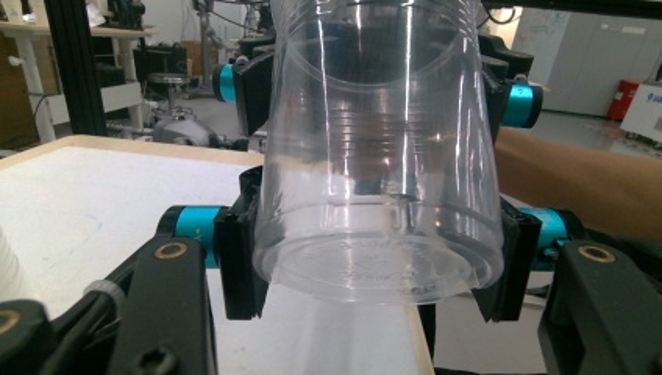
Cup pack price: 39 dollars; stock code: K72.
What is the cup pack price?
39 dollars
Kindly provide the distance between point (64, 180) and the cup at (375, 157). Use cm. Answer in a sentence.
A straight line from point (64, 180) to the cup at (375, 157) would be 52.6 cm long.
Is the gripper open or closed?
Partly open, gripping an object
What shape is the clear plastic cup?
It is a round, tapered cylinder.
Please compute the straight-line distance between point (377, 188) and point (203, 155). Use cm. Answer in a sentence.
A string stretched from point (377, 188) to point (203, 155) would measure 55.9 cm.
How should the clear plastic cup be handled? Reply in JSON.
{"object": "clear plastic cup", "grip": "gentle, on the sides", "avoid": "squeezing hard enough to crush it"}
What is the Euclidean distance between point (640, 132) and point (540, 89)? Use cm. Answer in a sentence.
A straight line from point (640, 132) to point (540, 89) would be 499.5 cm long.
